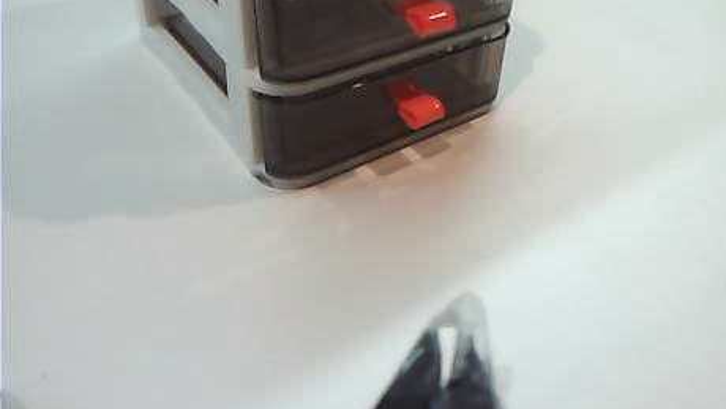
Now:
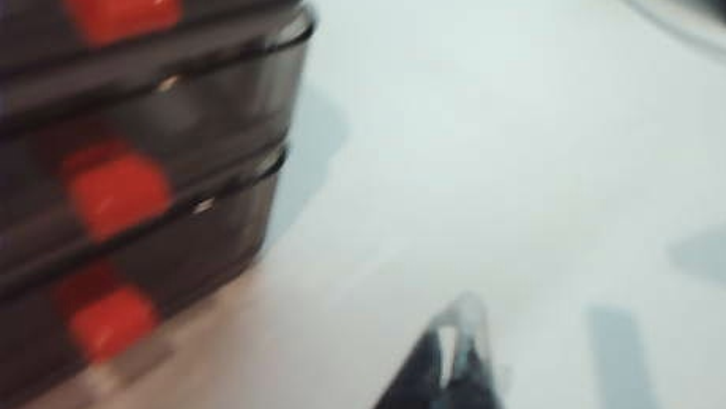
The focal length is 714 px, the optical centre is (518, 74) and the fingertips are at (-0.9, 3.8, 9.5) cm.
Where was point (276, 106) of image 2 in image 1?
[502, 0]
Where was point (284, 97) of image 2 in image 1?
out of view
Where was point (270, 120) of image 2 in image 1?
[498, 7]
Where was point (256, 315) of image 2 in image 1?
[495, 134]
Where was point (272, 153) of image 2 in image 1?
[501, 25]
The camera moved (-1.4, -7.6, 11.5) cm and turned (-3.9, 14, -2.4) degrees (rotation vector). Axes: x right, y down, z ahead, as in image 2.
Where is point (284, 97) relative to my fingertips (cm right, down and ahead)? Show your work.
Same point in image 1: out of view, so can't triangulate
Depth by eye ≈ 22.3 cm
Right of the camera = (x − centre x) × depth ÷ focal length = (284 − 518) × 22.3 ÷ 714 = -7.3 cm
Down from the camera = (y − centre y) × depth ÷ focal length = (97 − 74) × 22.3 ÷ 714 = 0.7 cm
Offset = (right, down, depth) − fingertips = (-7.3, 0.7, 22.3) − (-0.9, 3.8, 9.5) = (-6.4, -3.1, 12.8) cm
Between the fingers? no
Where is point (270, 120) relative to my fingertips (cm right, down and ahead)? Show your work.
Same point in image 1: (498, 7)
Lens distortion: small
Corrected for the turn = (498, 7) rotated by (3.9, -14, 2.4) degrees = (322, -51)
Disparity in y = -51 − 120 = -171 px
Pixels from centre = -51 − 74 = -125 px
Depth = (focal length × move down − pixels from centre × move ahead) ÷ disparity = (714 × (-7.6) − (-125) × 11.5) ÷ (-171) = (-5426.4 − (-1437.5)) ÷ (-171) = -3988.9 ÷ (-171) = 23.3 cm
Right of the camera = (x − centre x) × depth ÷ focal length = (270 − 518) × 23.3 ÷ 714 = -8.1 cm
Down from the camera = (y − centre y) × depth ÷ focal length = (120 − 74) × 23.3 ÷ 714 = 1.5 cm
Offset = (right, down, depth) − fingertips = (-8.1, 1.5, 23.3) − (-0.9, 3.8, 9.5) = (-7.2, -2.3, 13.8) cm
Between the fingers? no
